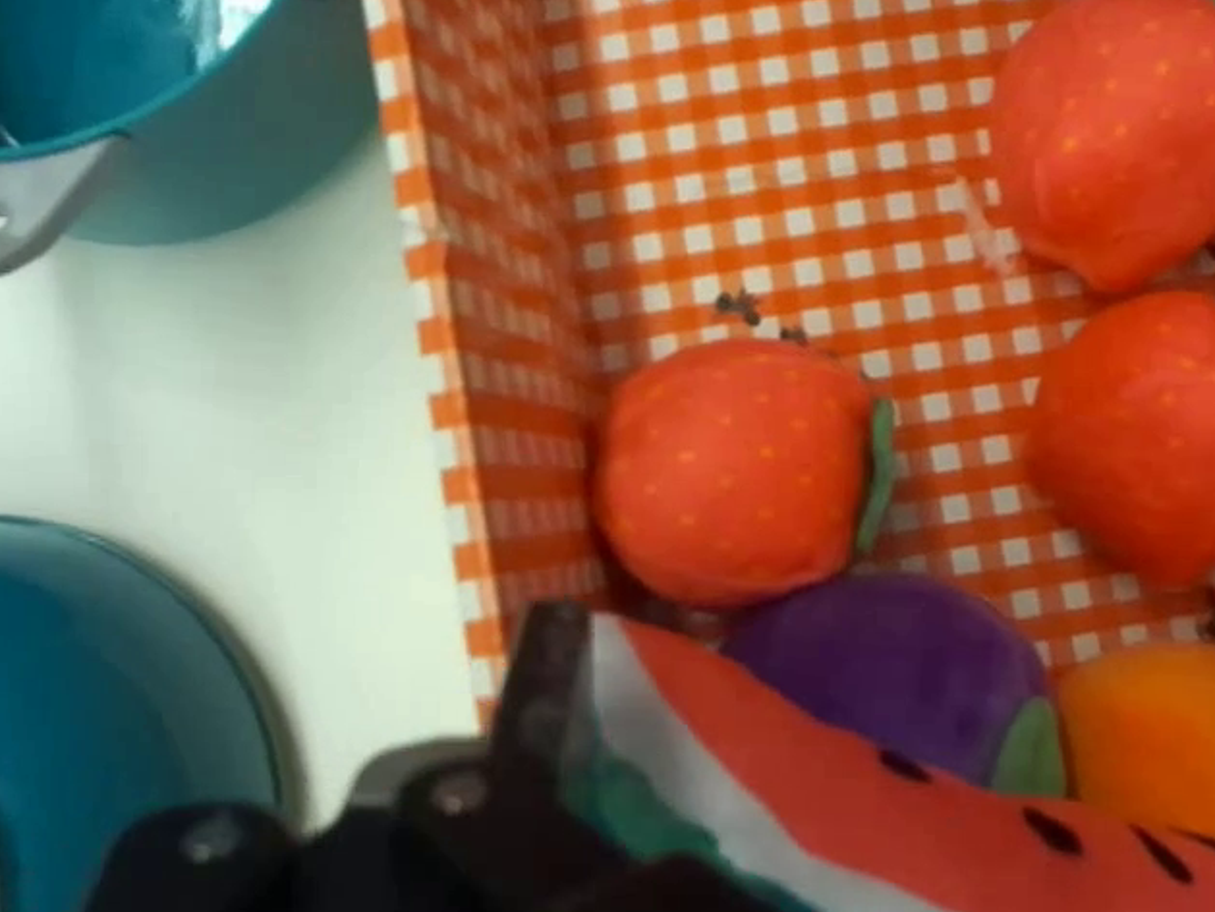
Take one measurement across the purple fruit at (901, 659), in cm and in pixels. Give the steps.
Physical span ≈ 4.7 cm
Edge pixels: (770, 604), (1034, 715)
Apparent span = sqrt((1034 - 770)^2 + (715 - 604)^2) = 286 px
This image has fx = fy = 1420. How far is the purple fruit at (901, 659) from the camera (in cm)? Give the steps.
Depth = focal length * physical span / apparent span = 1420 * 4.7 / 286 = 23.3 cm
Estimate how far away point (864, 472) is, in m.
0.245
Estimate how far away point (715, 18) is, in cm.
28.7
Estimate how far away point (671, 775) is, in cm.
15.5
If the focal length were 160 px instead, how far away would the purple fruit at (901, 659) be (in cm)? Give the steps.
Depth = focal length * physical span / apparent span = 160 * 4.7 / 286 = 2.6 cm
